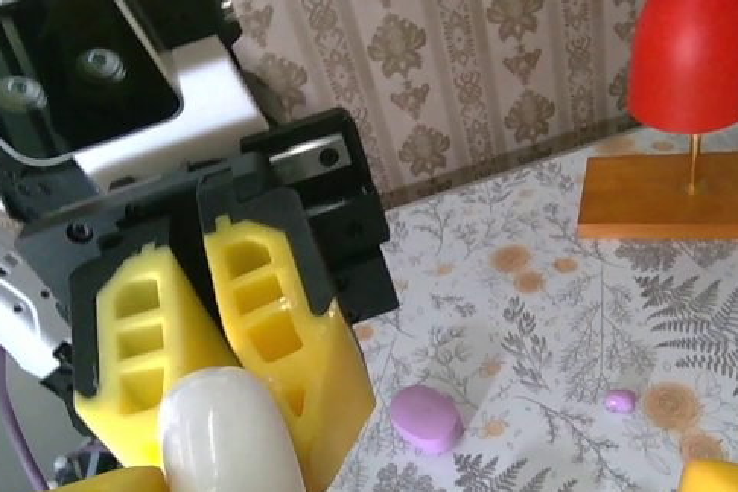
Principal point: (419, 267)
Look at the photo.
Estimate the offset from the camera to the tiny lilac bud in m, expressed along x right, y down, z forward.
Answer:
(0.147, 0.098, 0.434)
